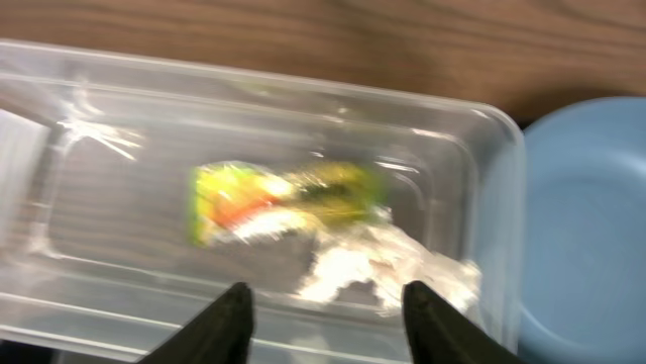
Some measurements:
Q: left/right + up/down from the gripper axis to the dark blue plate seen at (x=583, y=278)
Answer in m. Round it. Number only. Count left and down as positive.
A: [-0.18, 0.09]
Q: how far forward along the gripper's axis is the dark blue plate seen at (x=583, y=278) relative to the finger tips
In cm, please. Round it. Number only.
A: 11
